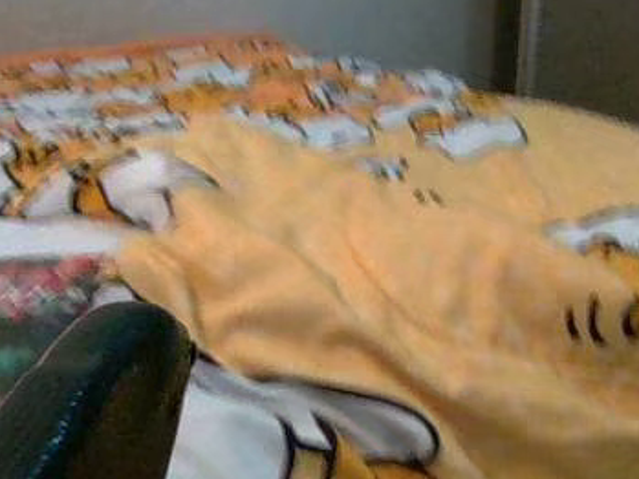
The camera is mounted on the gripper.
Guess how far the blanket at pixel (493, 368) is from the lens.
Measured from the camera, the blanket at pixel (493, 368) is 41.4 cm away.
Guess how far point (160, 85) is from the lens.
Measured from the camera, point (160, 85) is 116.2 cm away.
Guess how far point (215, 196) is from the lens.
Measured from the camera, point (215, 196) is 53.2 cm away.
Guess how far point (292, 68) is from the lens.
Measured from the camera, point (292, 68) is 122.2 cm away.
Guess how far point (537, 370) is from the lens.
Measured from the camera, point (537, 370) is 42.0 cm away.
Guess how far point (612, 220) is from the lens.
Measured from the camera, point (612, 220) is 59.5 cm away.
